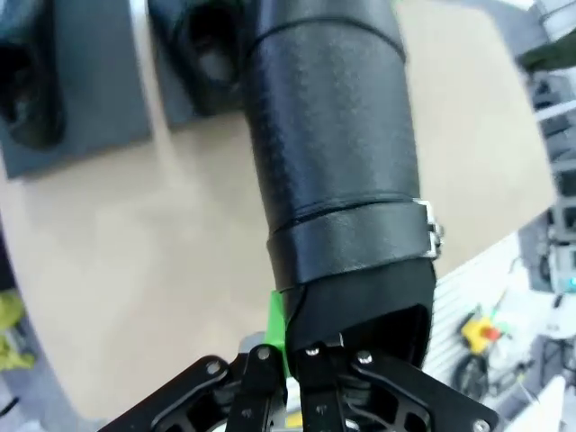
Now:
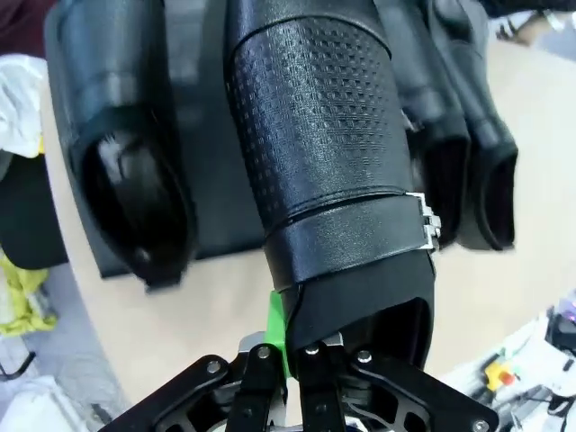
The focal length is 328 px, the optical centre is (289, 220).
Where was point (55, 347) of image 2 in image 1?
[37, 391]
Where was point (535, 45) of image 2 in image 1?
out of view
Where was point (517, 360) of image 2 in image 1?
[500, 316]
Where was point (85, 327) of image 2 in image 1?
hidden
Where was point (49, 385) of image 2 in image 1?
[36, 430]
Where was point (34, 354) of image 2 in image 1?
[18, 399]
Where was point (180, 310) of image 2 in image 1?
[72, 226]
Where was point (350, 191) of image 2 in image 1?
moved
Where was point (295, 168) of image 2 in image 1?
moved
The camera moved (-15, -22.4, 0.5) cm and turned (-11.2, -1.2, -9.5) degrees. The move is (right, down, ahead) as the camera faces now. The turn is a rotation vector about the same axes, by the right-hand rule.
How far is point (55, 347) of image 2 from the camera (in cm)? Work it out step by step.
Same point in image 1: (37, 391)
Lens distortion: too large to triangulate
Depth ~ 116.5 cm
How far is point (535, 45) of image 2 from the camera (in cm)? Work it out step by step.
Same point in image 1: out of view, so can't triangulate
Depth ~ 45.1 cm
